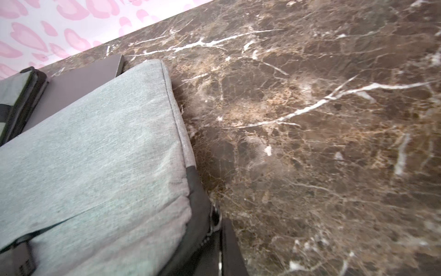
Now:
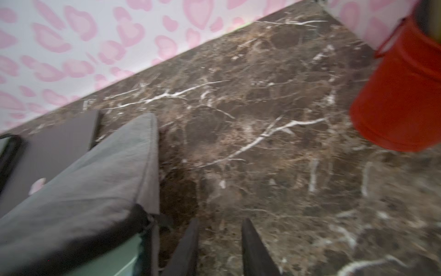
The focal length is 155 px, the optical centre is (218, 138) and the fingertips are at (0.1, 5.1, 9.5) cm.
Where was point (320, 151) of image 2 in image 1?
[415, 125]
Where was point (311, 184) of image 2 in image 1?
[398, 166]
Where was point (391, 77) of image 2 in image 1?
out of view
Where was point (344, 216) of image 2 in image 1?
out of view
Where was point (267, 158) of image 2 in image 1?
[333, 126]
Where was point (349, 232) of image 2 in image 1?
out of view
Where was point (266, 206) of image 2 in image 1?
[328, 185]
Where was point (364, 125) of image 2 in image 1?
out of view
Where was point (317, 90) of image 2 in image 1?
[414, 46]
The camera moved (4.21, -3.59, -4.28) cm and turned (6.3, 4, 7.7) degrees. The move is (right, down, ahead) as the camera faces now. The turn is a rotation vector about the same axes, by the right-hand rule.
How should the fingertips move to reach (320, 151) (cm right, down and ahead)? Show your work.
In image 1: (415, 125)
Lens distortion: small
Corrected for the turn = (415, 125) rotated by (-6.3, -4, -7.7) degrees = (385, 119)
Parallax in x = 385 - 320 = 65 px
Pixels from centre = 385 - 218 = 167 px
Depth = (focal length · move right - pixels from centre · move ahead) / parallax = (155 · 4.21 - 167 · (-4.28)) / 65 = (652.55 - (-714.76)) / 65 = 1367.31 / 65 = 21.0 cm
Right of the camera ≈ 13.9 cm
Down from the camera ≈ 1.6 cm
Offset = (right, down, depth) - fingertips = (13.9, 1.6, 21.0) - (0.1, 5.1, 9.5) = (13.8, -3.5, 11.5) cm
Would the fingertips close on that exact spot? no
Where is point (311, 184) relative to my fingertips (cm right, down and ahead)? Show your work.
In image 1: (398, 166)
Lens distortion: small
Corrected for the turn = (398, 166) rotated by (-6.3, -4, -7.7) degrees = (380, 159)
Parallax in x = 380 - 311 = 69 px
Pixels from centre = 380 - 218 = 162 px
Depth = (focal length · move right - pixels from centre · move ahead) / parallax = (155 · 4.21 - 162 · (-4.28)) / 69 = (652.55 - (-693.36)) / 69 = 1345.91 / 69 = 19.5 cm
Right of the camera ≈ 11.7 cm
Down from the camera ≈ 5.5 cm
Offset = (right, down, depth) - fingertips = (11.7, 5.5, 19.5) - (0.1, 5.1, 9.5) = (11.6, 0.4, 10.0) cm
Would the fingertips close on that exact spot? no
